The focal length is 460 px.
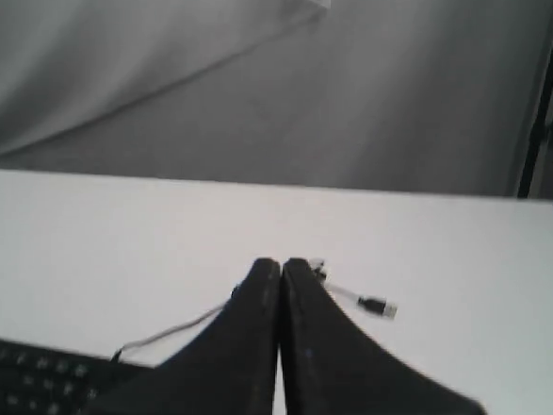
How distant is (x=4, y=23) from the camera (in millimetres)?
1121

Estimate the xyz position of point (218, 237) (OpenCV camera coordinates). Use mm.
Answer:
(-81, 41, 645)

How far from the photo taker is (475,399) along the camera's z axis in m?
0.42

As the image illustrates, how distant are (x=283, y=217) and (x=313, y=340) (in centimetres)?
60.8

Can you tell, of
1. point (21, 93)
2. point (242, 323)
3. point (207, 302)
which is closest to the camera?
point (242, 323)

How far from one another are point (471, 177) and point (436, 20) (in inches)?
16.56

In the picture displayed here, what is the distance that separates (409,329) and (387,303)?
1.58 inches

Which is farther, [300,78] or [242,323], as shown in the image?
[300,78]

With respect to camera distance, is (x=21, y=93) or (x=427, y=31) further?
(x=21, y=93)

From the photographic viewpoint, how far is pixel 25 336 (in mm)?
492

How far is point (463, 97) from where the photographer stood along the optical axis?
1.11 m

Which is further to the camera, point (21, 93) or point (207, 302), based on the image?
point (21, 93)

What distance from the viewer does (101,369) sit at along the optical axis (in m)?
0.42

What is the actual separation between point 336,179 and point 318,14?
429 millimetres

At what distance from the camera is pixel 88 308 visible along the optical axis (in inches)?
20.74

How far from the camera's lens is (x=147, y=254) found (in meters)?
0.61

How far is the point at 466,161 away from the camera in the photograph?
120.1 centimetres

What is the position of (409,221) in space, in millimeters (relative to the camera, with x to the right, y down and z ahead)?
(191, 19, 671)

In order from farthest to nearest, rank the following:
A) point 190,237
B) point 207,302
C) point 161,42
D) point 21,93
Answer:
1. point 21,93
2. point 161,42
3. point 190,237
4. point 207,302

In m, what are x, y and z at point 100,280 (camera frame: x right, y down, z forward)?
(-0.213, 0.088, 0.568)

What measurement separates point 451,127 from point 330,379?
3.924ft

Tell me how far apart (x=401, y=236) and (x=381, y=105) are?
59.1cm

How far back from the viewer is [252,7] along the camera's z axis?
3.451 feet
